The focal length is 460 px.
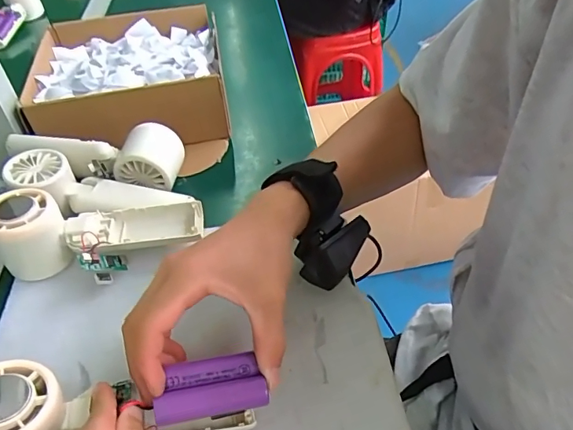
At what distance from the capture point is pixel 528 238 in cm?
26.2

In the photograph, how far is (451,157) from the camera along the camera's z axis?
373mm

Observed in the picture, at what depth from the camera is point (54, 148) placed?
43.0 cm

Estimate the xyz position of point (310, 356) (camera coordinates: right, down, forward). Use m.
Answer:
(0.016, 0.098, 0.305)

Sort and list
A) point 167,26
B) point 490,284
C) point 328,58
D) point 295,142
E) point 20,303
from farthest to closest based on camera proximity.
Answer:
point 328,58 → point 167,26 → point 295,142 → point 20,303 → point 490,284

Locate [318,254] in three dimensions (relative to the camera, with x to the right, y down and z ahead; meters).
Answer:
(0.023, 0.030, 0.332)

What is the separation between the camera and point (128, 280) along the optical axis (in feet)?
1.17

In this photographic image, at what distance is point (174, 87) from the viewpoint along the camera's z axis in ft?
1.53

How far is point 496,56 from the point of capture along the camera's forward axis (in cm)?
31.4

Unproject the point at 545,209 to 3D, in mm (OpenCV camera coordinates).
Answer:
(136, -2, 248)

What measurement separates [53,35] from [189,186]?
28.6 cm

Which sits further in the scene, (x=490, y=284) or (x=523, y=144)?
(x=490, y=284)

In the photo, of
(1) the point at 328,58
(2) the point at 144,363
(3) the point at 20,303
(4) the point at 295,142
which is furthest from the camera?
(1) the point at 328,58

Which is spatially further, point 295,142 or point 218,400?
point 295,142

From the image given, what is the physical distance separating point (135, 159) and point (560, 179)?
329mm

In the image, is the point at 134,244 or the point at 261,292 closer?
the point at 261,292

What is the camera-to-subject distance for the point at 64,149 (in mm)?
434

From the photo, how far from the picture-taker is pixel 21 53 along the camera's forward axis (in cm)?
80.0

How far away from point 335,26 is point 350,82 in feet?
1.65

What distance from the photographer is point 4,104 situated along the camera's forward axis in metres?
0.45

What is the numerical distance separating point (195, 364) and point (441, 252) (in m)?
1.15

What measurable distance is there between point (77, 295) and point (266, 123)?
1.036 ft

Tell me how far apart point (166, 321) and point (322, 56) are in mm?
1391
